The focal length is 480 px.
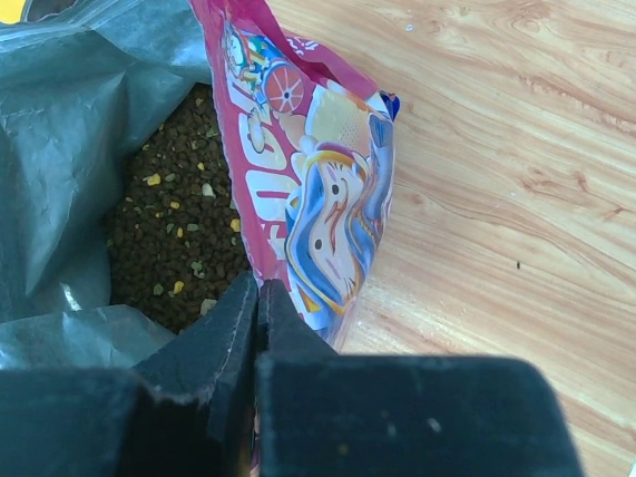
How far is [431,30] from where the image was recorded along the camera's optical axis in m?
0.438

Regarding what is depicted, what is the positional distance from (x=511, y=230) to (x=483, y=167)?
0.199 feet

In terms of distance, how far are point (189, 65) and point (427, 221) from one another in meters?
0.245

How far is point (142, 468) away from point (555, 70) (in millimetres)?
482

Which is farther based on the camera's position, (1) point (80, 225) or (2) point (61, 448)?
(1) point (80, 225)

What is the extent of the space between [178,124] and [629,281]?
1.358 feet

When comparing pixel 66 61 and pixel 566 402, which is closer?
pixel 66 61

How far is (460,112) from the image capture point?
43.9 centimetres

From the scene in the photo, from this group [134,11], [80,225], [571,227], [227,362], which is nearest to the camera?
[227,362]

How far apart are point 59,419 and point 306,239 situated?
5.42 inches

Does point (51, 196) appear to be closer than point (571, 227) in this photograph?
Yes

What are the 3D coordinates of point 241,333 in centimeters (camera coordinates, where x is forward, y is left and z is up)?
(9.6, 1.6, -1.9)

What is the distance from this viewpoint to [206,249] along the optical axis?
39.7 centimetres

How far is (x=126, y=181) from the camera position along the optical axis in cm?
39.8

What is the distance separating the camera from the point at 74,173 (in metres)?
0.337

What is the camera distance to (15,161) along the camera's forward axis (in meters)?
0.312

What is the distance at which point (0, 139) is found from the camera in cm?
30.6

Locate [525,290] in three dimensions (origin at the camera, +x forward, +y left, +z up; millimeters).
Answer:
(440, -183, -46)

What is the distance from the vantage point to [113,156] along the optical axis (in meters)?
0.374

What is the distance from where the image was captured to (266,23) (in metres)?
0.165

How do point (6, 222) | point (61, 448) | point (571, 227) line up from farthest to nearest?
point (571, 227) > point (6, 222) > point (61, 448)

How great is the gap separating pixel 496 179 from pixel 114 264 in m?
0.342

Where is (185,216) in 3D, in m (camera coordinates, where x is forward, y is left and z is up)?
(0.398, 0.113, 0.019)
